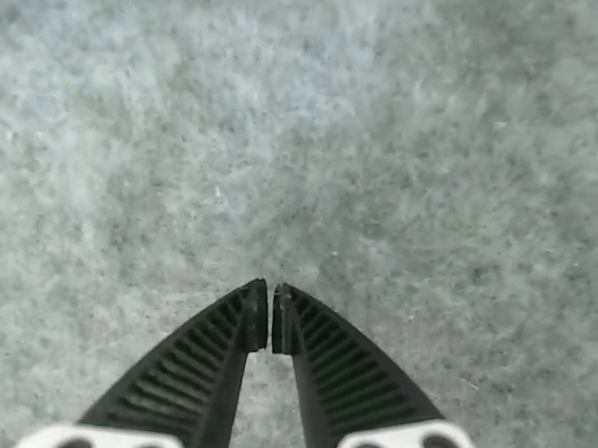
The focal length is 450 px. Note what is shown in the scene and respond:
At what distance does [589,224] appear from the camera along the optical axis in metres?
0.132

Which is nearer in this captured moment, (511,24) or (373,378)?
(373,378)

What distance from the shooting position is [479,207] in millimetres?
130

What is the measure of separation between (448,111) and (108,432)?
111 millimetres

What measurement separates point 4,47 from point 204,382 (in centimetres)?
10.7

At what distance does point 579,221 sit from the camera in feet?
0.431

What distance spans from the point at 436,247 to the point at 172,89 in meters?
0.087

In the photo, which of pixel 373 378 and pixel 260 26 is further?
pixel 260 26

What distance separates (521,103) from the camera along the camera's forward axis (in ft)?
0.415

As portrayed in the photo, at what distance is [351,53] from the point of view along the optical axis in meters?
0.124

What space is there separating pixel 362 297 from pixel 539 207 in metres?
0.057

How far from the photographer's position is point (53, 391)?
13.7cm

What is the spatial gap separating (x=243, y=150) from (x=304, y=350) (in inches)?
2.27

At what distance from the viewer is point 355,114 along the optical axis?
0.126 m

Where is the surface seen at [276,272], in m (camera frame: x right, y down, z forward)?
(-0.007, 0.014, 0.131)

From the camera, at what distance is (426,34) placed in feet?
0.406

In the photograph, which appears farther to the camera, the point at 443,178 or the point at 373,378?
the point at 443,178

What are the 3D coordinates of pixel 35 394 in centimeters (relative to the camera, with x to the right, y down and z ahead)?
(-8.0, 5.2, 13.7)

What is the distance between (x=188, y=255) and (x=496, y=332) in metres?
0.093

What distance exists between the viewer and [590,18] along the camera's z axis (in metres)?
0.124

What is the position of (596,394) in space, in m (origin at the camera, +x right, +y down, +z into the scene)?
(0.090, 0.052, 0.138)
